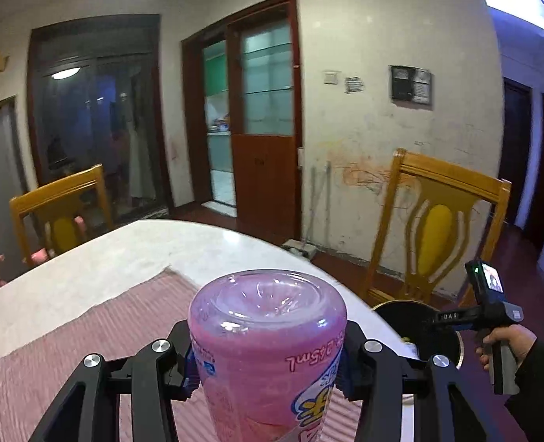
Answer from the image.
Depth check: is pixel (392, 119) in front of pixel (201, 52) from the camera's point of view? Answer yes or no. Yes.
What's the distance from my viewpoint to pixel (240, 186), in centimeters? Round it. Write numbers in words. Two hundred thirty-three centimetres.
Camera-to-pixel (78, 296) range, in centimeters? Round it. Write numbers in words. Thirty-four centimetres.
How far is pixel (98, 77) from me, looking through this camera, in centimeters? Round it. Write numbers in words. One hundred seventy centimetres.
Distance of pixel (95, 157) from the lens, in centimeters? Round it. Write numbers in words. Two hundred one centimetres.
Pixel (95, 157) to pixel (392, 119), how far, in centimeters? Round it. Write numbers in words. Two hundred sixty-nine centimetres.
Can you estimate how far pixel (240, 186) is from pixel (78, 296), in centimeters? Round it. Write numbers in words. Two hundred five centimetres.
